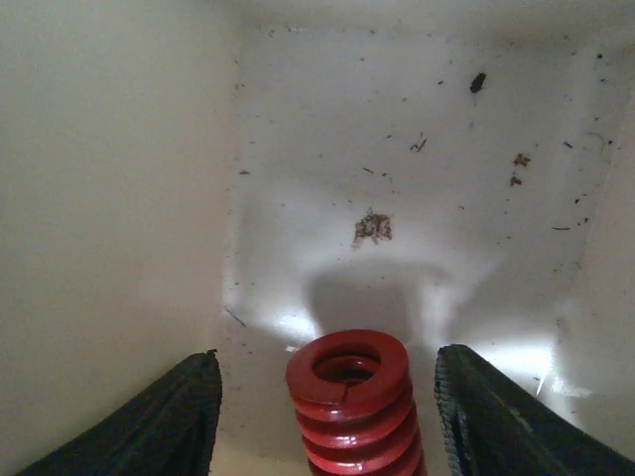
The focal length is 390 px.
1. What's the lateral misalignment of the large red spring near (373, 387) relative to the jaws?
About 1.3cm to the right.
